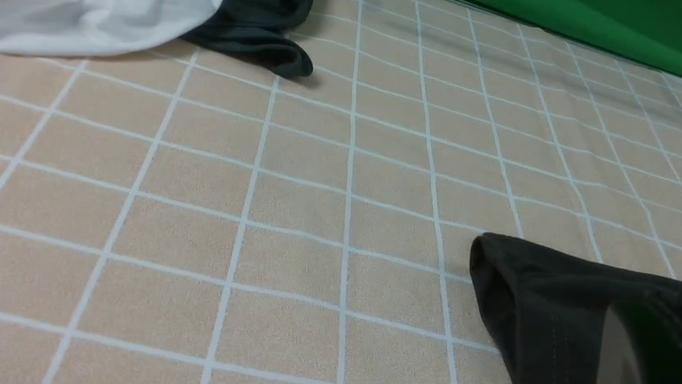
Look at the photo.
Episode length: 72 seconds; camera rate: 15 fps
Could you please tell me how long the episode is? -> 72 seconds
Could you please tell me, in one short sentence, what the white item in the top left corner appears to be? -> It appears to be a piece of soft white cloth.
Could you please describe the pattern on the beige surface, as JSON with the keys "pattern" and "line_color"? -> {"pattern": "grid", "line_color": "white"}
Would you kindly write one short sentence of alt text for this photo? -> Pieces of dark and white fabric lie around the edges of a flat work surface.
So how far away from us is the point at pixel (552, 340) in this picture (cm)? A rough figure will do. -> 31 cm
